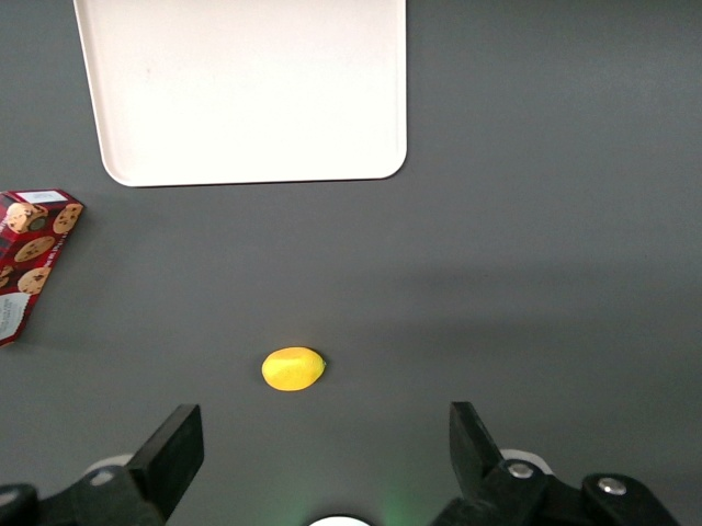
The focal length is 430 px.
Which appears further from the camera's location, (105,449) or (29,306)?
(105,449)

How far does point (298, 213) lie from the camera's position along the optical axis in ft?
1.801

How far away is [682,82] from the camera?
0.496m

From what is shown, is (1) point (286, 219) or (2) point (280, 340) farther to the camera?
(2) point (280, 340)

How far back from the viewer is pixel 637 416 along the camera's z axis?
603 mm

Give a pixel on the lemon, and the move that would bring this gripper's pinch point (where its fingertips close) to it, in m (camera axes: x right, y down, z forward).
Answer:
(292, 367), offset (-0.069, 0.078, 0.398)

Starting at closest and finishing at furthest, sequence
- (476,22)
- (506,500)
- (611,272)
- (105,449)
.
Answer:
1. (506,500)
2. (476,22)
3. (611,272)
4. (105,449)

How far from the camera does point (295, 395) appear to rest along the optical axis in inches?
24.19

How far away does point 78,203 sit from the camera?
0.550m

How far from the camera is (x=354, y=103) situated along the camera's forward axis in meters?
0.513

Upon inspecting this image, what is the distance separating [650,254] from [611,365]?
0.159m

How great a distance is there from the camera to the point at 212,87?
20.20 inches

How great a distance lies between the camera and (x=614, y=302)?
564mm

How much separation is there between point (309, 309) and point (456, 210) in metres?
0.234

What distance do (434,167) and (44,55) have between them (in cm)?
49.1

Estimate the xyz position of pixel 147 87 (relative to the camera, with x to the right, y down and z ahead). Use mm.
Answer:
(-252, -222, 515)

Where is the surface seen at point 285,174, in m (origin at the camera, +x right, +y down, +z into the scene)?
(-0.086, -0.119, 0.537)

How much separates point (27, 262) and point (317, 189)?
379 millimetres
